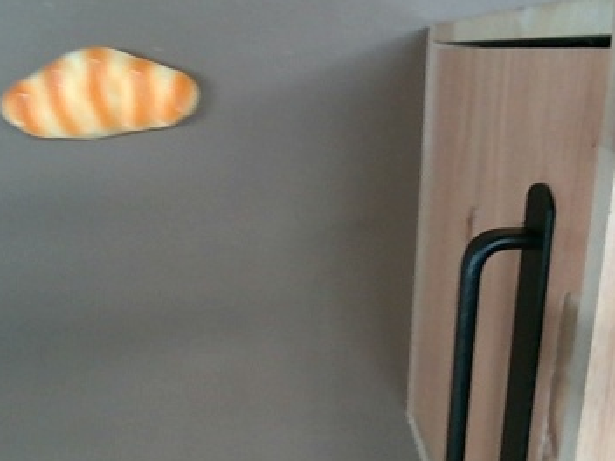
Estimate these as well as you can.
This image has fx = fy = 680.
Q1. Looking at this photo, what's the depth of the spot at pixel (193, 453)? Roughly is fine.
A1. Approximately 24 in.

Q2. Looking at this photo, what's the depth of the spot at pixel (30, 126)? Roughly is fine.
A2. Approximately 20 in.

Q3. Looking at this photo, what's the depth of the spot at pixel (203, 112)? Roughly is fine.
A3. Approximately 21 in.

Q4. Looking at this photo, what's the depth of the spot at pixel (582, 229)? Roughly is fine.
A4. Approximately 10 in.

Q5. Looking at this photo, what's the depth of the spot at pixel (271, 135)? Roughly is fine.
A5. Approximately 21 in.

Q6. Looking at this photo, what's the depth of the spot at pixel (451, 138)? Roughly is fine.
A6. Approximately 18 in.

